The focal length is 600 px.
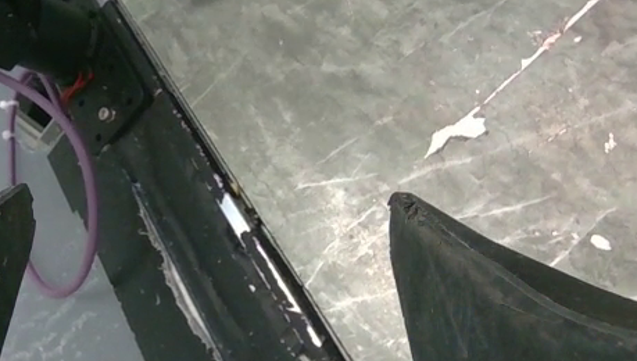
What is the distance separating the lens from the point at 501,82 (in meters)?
0.32

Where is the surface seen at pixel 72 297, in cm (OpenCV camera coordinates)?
(-18.8, 9.0, 44.7)

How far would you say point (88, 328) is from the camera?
434mm

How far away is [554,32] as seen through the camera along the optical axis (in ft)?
1.02

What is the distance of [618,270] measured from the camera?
0.29 metres

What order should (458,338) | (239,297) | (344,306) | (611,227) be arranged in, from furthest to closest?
(239,297), (344,306), (611,227), (458,338)

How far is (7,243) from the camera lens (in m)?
0.12

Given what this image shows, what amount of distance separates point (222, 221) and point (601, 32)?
0.24m

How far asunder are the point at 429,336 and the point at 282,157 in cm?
26.2

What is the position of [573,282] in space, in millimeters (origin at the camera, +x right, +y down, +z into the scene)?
(37, 15, 98)

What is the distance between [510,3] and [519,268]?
257mm

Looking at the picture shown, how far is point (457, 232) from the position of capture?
0.382 ft

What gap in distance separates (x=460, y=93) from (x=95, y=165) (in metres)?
0.28

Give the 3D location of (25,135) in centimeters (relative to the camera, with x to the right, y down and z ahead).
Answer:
(-25.9, -3.9, 50.1)

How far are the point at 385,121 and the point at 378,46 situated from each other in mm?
46

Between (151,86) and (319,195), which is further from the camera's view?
(151,86)

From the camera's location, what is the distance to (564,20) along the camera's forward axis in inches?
12.24

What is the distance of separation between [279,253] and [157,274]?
3.74 inches

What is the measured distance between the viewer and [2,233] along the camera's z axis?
0.12 metres

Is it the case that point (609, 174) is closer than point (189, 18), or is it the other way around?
point (609, 174)

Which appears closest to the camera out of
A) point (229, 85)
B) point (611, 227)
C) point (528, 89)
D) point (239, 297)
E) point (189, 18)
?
point (611, 227)

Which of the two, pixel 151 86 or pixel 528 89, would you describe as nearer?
pixel 528 89

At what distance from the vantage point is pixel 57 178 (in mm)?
476
